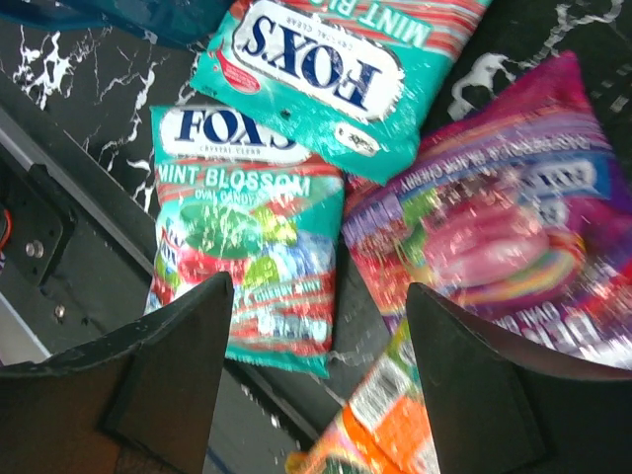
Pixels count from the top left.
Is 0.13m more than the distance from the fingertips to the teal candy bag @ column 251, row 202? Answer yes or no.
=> Yes
